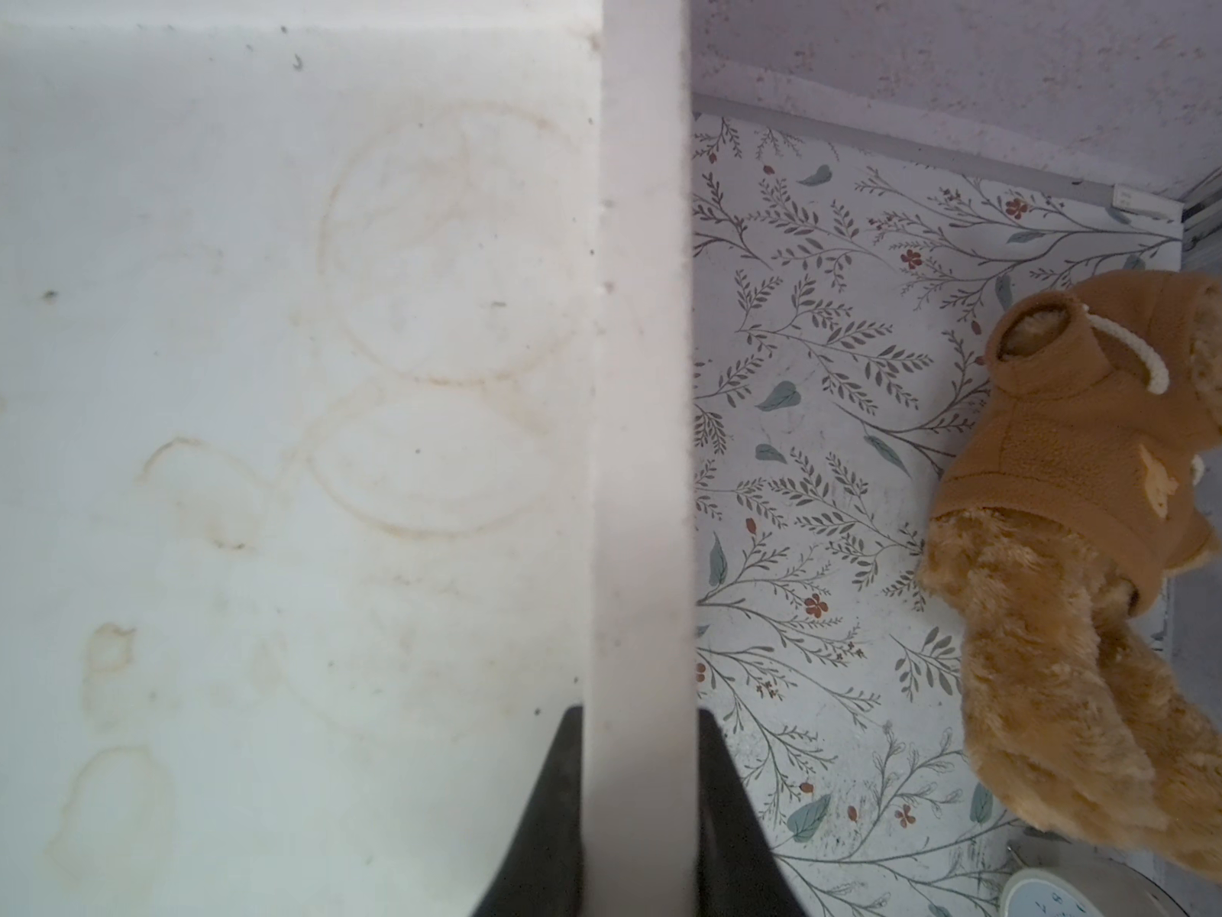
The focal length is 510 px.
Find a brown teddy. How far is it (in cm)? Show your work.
Location: (1129, 377)
Edges: (1088, 281), (1114, 846)
Apparent size = √((1114 - 1088)² + (846 - 281)²) = 566 px
Actual size ≈ 27.9 cm
Distance = focal length × actual size / apparent size = 510 × 27.9 / 566 = 25.1 cm
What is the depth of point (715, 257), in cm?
38.2
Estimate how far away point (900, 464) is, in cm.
35.6
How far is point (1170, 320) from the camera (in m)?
0.276
